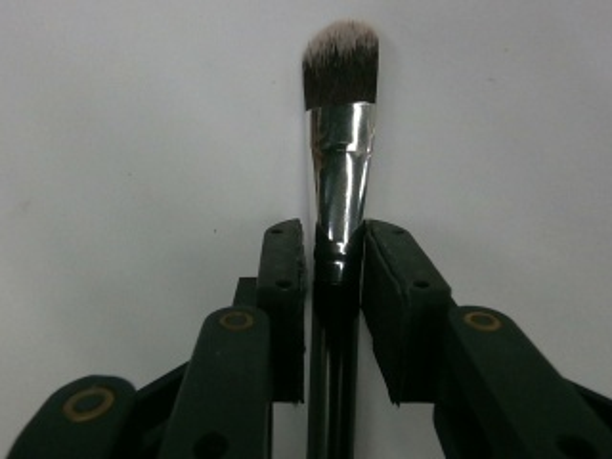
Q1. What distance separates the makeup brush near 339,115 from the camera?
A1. 0.088m

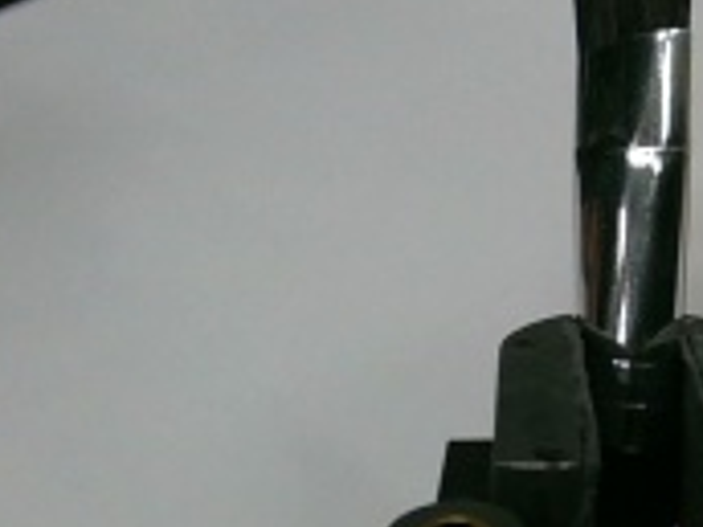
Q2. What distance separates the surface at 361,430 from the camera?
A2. 0.258m

